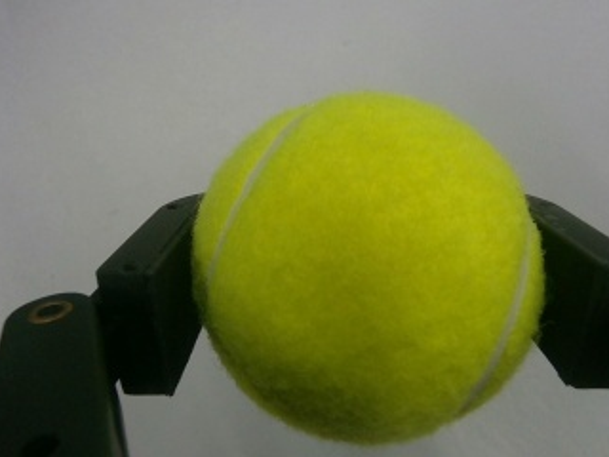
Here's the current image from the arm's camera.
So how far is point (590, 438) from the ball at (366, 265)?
Approx. 16.0 cm
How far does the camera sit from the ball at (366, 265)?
Approx. 6.4 cm
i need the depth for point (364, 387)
Approx. 6.5 cm
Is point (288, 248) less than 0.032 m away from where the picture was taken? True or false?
False
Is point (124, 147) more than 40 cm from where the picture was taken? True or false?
False
